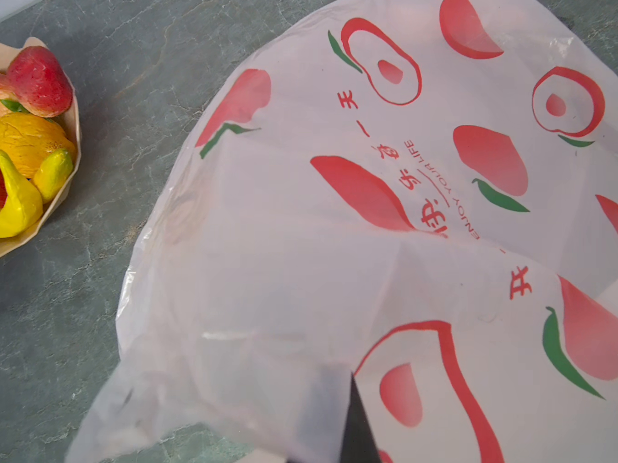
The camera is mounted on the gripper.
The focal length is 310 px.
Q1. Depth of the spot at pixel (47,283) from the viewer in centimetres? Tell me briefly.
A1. Close to 39.7 cm.

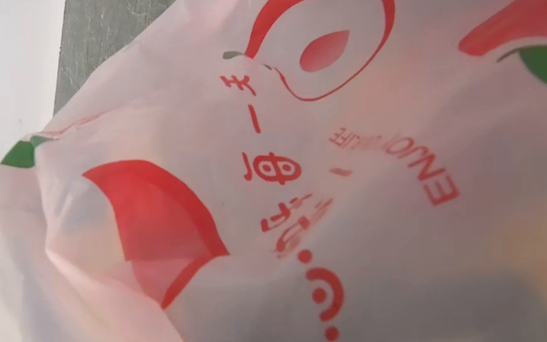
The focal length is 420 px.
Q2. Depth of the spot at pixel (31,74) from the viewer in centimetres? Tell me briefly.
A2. Close to 57.2 cm.

